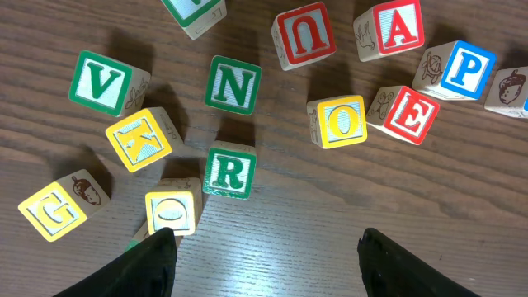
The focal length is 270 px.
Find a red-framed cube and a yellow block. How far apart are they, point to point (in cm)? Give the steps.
Red-framed cube: at (389, 34), depth ~ 16.1 cm
Yellow block: at (341, 110), depth ~ 16.7 cm
Offset in the image plane ~ 5.3 cm
Depth offset = 16.7 - 16.1 = 0.6 cm
Total distance = sqrt(offset in the image plane**2 + depth offset**2) = sqrt(5.3**2 + 0.6**2) = 5.3 cm
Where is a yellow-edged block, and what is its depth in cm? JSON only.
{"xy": [173, 200], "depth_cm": 16.8}
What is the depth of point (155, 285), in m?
0.084
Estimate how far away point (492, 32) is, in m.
0.195
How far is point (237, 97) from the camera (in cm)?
16.0
